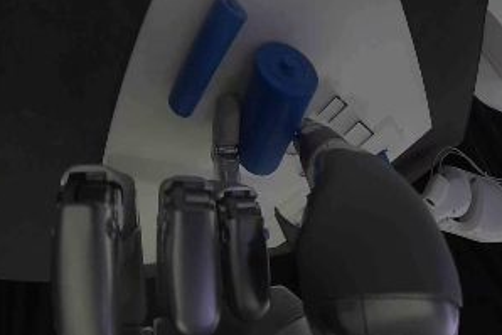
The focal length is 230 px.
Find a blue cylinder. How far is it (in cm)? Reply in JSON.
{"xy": [224, 19], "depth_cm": 8.0}
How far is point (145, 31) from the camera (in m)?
0.084
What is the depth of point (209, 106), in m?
0.129
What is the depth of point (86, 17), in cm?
6.9
